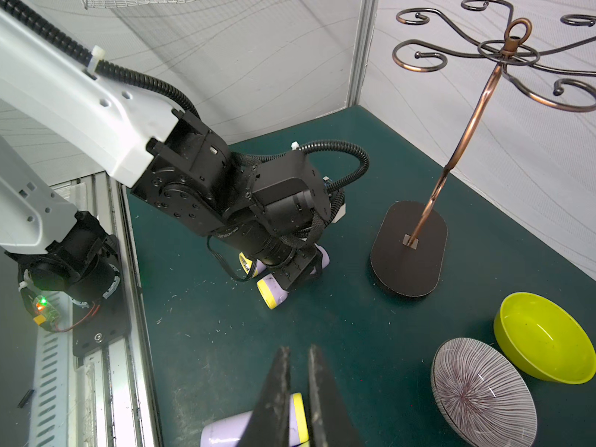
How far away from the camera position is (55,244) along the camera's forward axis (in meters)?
0.309

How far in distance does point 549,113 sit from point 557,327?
346 millimetres

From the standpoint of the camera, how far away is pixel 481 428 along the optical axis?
1.036 feet

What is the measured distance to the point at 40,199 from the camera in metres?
0.284

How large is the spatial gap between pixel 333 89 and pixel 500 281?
63.2 centimetres

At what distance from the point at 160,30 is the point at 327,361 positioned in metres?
0.628

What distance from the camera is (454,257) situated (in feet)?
1.611

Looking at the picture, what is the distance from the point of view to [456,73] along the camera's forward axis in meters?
0.556

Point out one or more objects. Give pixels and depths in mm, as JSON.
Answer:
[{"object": "striped bowl", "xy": [482, 391], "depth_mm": 344}, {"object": "yellow-green bowl", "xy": [545, 341], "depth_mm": 393}]

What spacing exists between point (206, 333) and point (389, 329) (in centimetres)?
28.7

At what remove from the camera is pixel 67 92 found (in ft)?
0.533

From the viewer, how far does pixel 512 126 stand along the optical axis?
506mm

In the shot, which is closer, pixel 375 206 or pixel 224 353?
pixel 224 353

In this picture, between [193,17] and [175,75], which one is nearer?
[193,17]

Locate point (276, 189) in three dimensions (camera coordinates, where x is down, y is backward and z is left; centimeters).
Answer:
(-2.8, -21.7, 1.8)

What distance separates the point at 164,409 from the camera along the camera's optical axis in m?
0.332

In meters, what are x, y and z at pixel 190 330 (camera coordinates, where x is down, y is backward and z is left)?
(0.155, -0.392, 0.167)

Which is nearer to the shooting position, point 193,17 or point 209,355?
point 209,355
